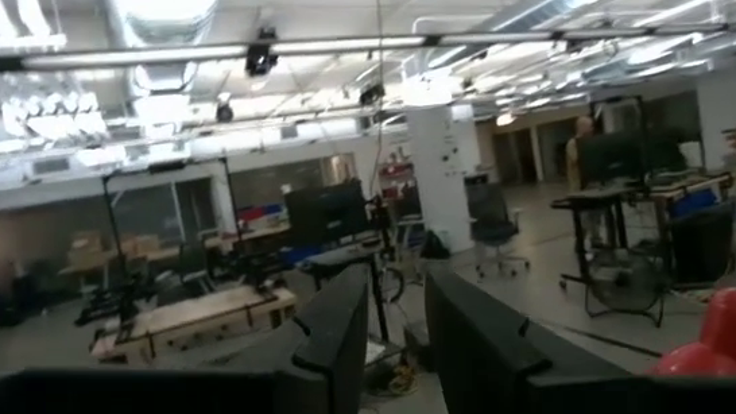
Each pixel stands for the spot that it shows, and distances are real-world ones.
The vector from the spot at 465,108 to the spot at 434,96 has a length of 1.5 feet.
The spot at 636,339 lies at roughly 10.4 feet from the camera.
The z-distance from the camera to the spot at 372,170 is 18.8 feet.
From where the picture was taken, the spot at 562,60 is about 17.3 feet away.
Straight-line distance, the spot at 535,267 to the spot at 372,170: 7.5 feet.
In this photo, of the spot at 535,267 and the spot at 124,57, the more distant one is the spot at 535,267.
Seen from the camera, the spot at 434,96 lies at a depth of 18.3 feet.
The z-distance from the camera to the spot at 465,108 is 18.6 feet.
